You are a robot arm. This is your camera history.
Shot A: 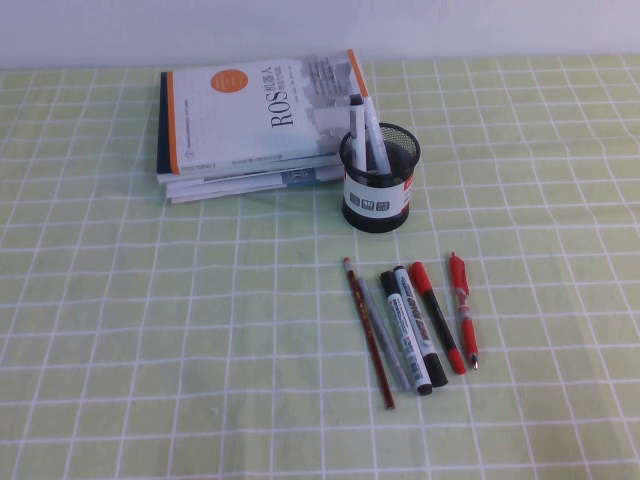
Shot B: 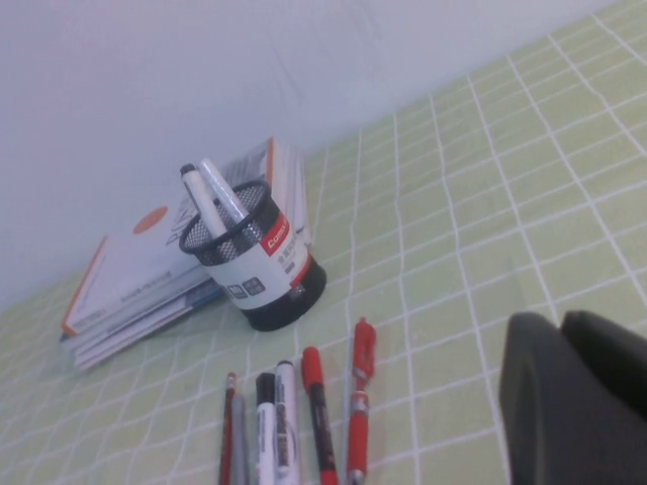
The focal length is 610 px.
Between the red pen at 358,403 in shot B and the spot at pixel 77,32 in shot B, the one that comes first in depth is the red pen at 358,403 in shot B.
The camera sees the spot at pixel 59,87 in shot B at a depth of 0.80m.
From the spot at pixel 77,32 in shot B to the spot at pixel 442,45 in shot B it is 0.45m.
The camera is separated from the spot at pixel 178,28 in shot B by 0.75m.
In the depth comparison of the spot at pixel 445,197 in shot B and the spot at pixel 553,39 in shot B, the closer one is the spot at pixel 445,197 in shot B.
